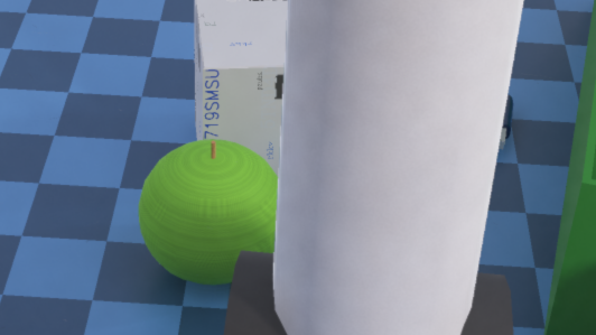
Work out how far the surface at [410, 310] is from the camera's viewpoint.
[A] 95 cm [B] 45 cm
[B]
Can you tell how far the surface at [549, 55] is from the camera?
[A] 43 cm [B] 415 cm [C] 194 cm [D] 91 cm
[D]
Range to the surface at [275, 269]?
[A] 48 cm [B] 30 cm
[A]
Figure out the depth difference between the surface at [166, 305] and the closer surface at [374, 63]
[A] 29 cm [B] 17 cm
[A]
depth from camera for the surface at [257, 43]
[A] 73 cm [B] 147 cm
[A]
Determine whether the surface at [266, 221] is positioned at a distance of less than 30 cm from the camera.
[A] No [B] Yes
[A]
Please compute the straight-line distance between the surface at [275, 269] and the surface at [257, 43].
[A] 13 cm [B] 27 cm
[B]
